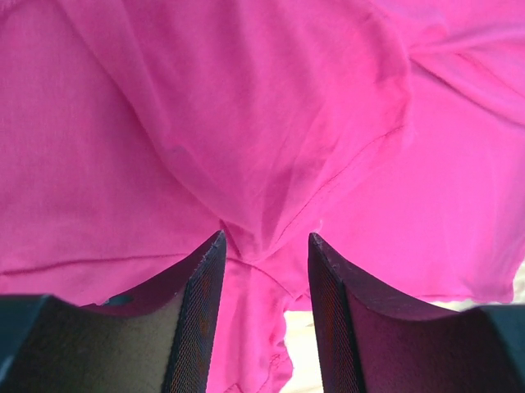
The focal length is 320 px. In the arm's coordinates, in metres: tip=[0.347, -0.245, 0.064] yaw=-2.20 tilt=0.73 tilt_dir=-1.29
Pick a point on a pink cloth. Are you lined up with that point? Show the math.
Pink cloth: at (165, 123)
Spot straight below the gripper: (227, 211)
Error right in the image ≈ -0.032 m
Error up in the image ≈ 0.052 m
Image right, in the arm's axes = (cos(yaw), sin(yaw)) = (cos(-2.20), sin(-2.20)) = (-0.589, -0.808)
Image up, in the arm's axes = (-sin(yaw), cos(yaw)) = (0.808, -0.589)
Move = error right × image right + error up × image up = -0.032 × (-0.589, -0.808) + 0.052 × (0.808, -0.589) = (0.061, -0.005) m
Goal = tip + move = (0.347, -0.245) + (0.061, -0.005) = (0.408, -0.250) m
Distance to move = √(0.061² + (-0.005)²) = 0.061 m
Lined up (within 0.02 m)? 0.061 ≥ 0.02, so no
